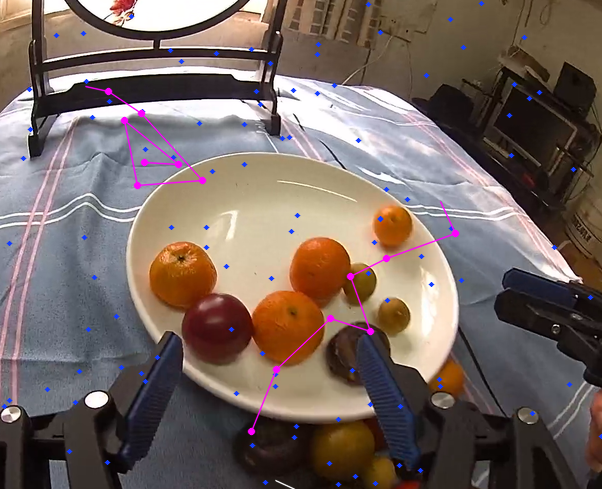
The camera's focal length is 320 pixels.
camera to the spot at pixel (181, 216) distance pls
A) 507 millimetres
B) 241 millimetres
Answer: B
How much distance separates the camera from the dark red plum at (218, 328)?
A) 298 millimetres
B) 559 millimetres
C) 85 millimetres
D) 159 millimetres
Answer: D
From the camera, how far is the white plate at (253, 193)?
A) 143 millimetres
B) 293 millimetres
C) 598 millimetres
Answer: B
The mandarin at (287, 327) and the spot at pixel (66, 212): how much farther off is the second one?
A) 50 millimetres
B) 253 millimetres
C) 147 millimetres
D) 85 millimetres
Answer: A
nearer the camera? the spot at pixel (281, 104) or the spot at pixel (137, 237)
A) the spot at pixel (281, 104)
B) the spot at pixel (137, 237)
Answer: B
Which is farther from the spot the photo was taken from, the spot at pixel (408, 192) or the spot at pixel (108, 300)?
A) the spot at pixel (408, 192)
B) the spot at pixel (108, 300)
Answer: A
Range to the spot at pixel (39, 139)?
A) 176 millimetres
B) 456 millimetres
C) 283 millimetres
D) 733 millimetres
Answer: C
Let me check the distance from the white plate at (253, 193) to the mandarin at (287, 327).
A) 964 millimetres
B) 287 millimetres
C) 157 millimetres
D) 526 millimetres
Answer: C
